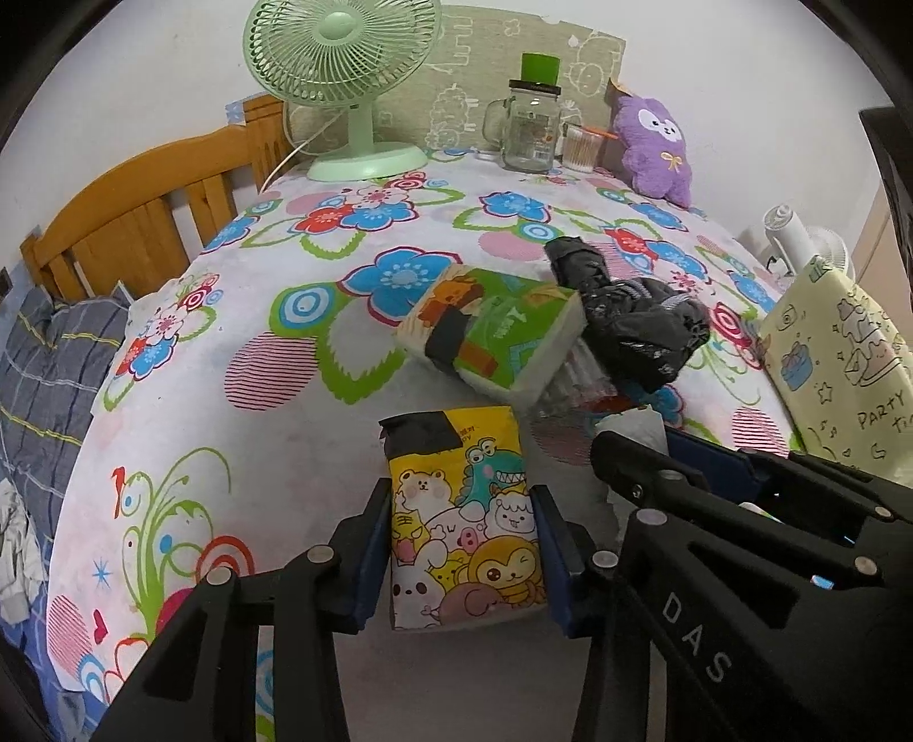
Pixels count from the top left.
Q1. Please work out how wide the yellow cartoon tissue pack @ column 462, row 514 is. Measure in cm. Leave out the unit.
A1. 4

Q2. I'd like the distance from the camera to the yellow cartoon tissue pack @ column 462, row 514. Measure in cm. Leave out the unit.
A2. 10

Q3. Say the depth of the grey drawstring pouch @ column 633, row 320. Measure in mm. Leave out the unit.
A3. 144

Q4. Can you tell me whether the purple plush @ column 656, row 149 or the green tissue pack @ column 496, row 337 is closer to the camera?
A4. green tissue pack

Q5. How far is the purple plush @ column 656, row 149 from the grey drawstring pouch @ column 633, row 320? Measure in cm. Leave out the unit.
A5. 48

